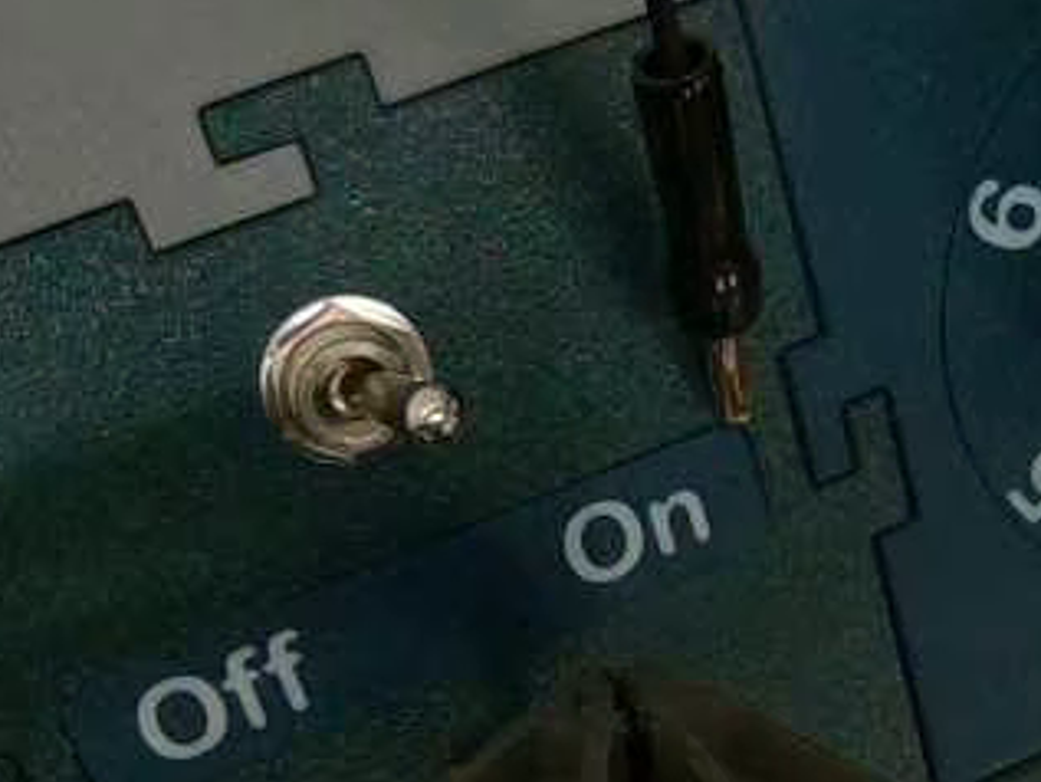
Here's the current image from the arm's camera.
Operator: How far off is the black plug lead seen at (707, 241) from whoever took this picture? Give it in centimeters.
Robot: 13.0 cm from the camera.
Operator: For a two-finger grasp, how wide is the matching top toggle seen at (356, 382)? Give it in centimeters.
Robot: Somewhere near 1.7 cm.
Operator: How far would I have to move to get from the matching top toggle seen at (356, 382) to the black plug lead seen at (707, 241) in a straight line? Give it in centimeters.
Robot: About 3.7 cm.
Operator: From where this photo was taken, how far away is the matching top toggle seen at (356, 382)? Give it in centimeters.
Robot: About 14.0 cm from the camera.
